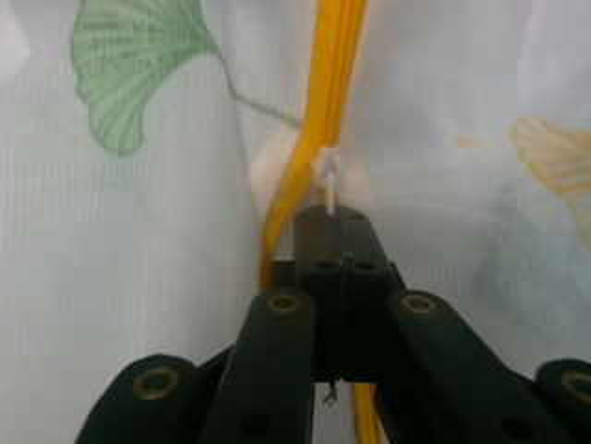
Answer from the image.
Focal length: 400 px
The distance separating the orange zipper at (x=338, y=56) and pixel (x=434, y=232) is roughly 5cm.
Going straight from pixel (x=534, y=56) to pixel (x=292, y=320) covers 12cm.
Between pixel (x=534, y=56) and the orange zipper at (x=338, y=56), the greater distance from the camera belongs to pixel (x=534, y=56).
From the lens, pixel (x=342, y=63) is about 10cm away.
